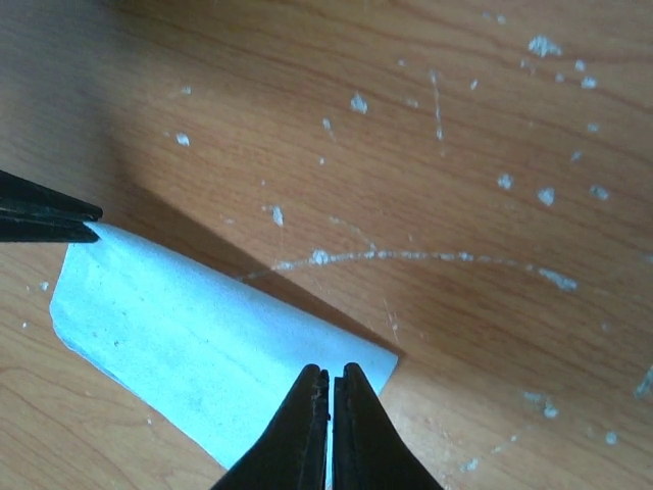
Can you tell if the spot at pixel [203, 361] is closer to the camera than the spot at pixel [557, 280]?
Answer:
No
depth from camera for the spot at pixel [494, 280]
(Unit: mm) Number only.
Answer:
121
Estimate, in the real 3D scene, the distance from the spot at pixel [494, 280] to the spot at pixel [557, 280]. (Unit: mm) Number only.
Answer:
17
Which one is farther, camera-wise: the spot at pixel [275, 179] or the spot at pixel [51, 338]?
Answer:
spot at pixel [51, 338]
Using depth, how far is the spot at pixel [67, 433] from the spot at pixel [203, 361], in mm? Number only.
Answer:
78
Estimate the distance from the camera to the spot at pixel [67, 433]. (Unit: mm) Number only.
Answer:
168
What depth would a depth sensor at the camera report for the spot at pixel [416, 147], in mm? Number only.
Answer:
127
